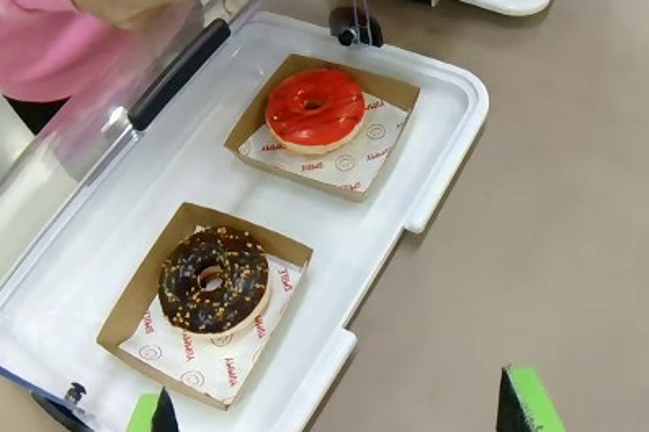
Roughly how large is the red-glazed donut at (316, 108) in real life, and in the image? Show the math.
Real size ≈ 9.3 cm
Edges: (271, 133), (360, 88)
Size in the image = sqrt((360 - 271)^2 + (133 - 88)^2) = 100 px
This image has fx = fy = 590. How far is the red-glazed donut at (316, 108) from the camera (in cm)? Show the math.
Depth = focal length * real size / size in the image = 590 * 9.3 / 100 = 54.9 cm
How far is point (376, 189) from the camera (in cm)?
51.0
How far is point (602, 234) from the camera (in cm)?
47.1
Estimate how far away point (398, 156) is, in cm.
52.6
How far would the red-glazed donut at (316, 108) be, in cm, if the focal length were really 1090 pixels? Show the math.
Depth = focal length * real size / size in the image = 1090 * 9.3 / 100 = 101.4 cm
